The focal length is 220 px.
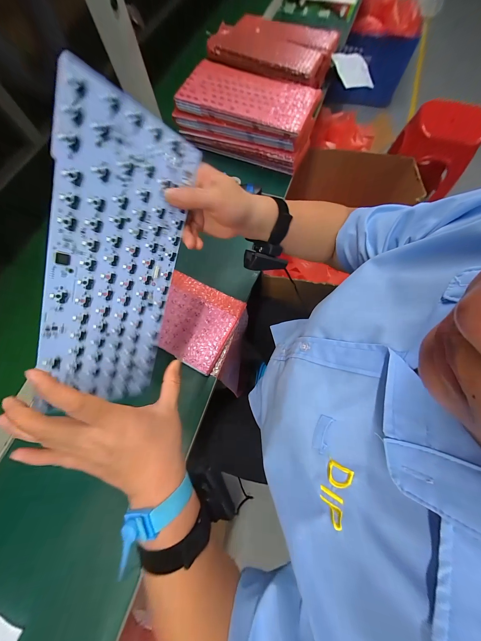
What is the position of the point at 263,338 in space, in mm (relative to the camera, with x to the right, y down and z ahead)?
(87, 68, 817)

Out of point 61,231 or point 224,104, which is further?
point 224,104

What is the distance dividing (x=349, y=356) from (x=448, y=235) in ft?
0.470

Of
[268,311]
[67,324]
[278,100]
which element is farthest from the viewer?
[268,311]

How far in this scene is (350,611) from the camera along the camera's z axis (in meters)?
0.140

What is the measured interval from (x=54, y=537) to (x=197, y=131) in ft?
2.877

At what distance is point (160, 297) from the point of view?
27.8 cm

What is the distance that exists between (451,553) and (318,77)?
0.966m

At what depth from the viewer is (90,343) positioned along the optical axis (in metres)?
0.242

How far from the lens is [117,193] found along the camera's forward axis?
0.209 metres

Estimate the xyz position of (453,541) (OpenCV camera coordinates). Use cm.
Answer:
(11.7, 12.1, 12.0)

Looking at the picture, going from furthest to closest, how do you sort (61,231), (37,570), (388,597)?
(37,570) → (61,231) → (388,597)

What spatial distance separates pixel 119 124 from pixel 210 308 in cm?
29.0

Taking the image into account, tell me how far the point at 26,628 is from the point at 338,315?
0.608 metres

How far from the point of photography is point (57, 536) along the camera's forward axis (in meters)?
0.354

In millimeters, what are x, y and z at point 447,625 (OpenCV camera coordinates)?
(106, 157, 113)

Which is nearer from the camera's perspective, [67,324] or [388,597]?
[388,597]

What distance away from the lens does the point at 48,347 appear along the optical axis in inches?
8.61

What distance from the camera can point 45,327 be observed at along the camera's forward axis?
0.691ft

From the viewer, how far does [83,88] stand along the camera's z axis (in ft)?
0.546

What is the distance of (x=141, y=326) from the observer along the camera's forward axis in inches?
10.84

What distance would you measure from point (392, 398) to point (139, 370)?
0.282 m
